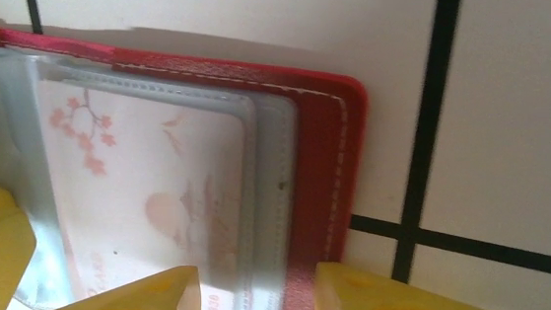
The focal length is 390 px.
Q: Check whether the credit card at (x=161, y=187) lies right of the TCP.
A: no
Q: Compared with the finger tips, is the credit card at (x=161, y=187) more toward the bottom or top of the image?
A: top
